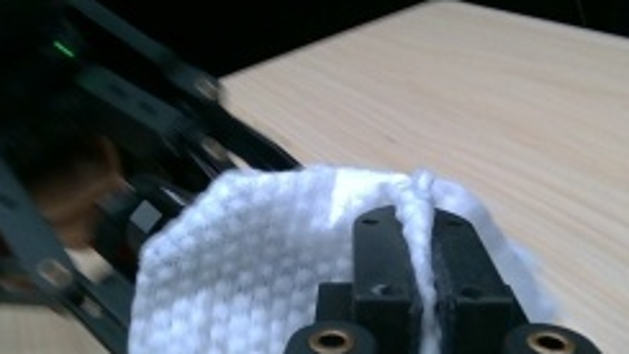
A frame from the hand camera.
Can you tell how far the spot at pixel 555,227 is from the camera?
The camera is 29.8 centimeters from the spot at pixel 555,227.
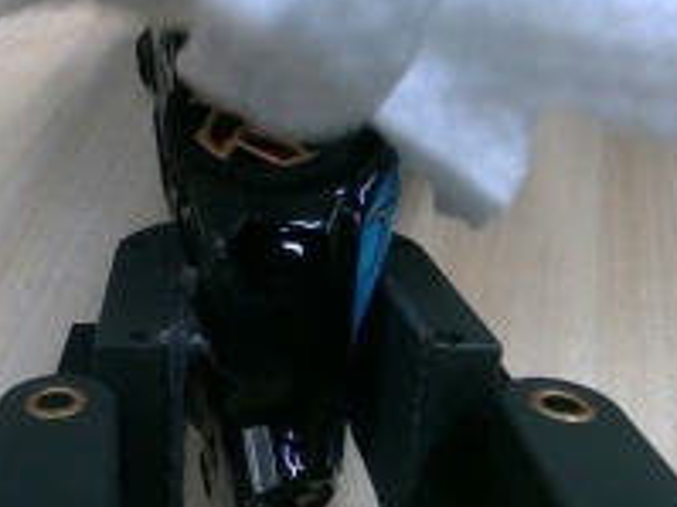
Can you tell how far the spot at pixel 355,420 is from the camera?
The camera is 9.4 centimeters from the spot at pixel 355,420.
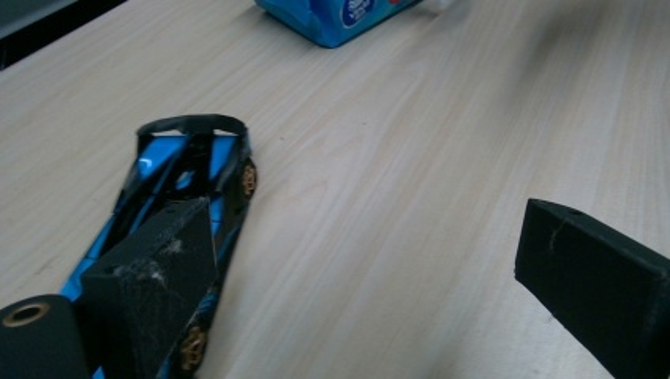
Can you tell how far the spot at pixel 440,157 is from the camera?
The camera is 20.3 centimeters from the spot at pixel 440,157.
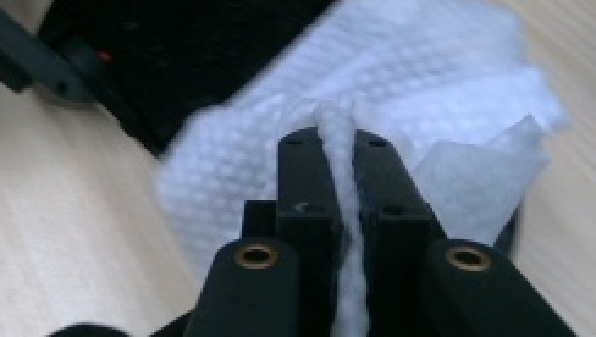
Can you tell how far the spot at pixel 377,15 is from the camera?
The camera is 12.5 centimeters from the spot at pixel 377,15.
